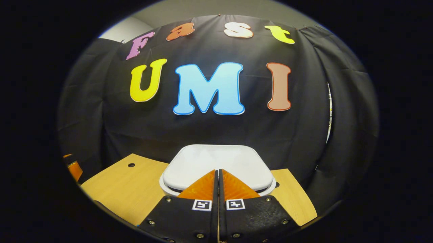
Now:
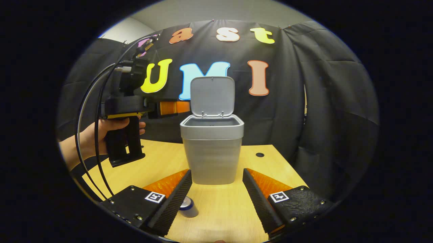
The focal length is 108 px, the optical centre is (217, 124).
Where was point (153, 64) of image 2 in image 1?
[144, 66]
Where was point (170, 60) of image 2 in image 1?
[165, 60]
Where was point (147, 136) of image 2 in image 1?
[140, 152]
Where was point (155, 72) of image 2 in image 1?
[146, 76]
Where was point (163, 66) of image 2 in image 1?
[156, 68]
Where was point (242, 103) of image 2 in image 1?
[257, 119]
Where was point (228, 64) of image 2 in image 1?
[240, 67]
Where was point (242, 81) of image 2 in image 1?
[258, 90]
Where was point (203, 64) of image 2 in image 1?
[206, 65]
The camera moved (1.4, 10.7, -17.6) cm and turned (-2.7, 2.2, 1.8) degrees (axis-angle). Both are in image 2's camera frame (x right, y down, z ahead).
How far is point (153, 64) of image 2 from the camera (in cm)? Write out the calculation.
Same point in image 1: (144, 66)
Lens distortion: too large to triangulate
Estimated depth ≈ 62.3 cm
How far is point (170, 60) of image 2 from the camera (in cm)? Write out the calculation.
Same point in image 1: (165, 60)
Lens distortion: too large to triangulate
Estimated depth ≈ 62.0 cm
